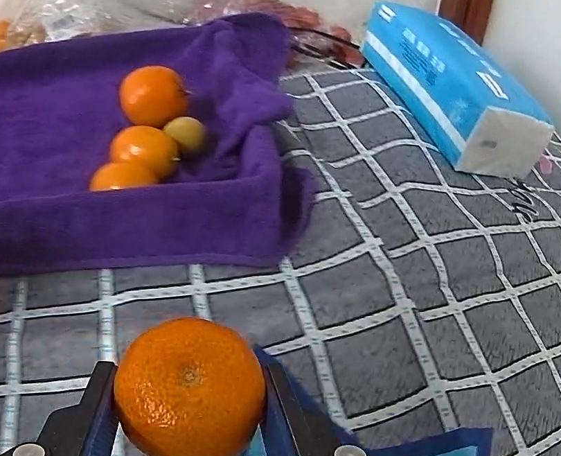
The distance between the lens and the surface at (458, 84) is 248 millimetres.
Of the surface at (84, 224) and the surface at (56, 162), the one in front from the camera's view is the surface at (84, 224).
Measured from the camera, the surface at (44, 318) is 162 millimetres away.
In camera coordinates, the surface at (309, 299) has a depth of 183 millimetres.
The surface at (127, 85) appears at a camera distance of 238 millimetres.
The photo places the surface at (5, 150) at a depth of 233 millimetres.
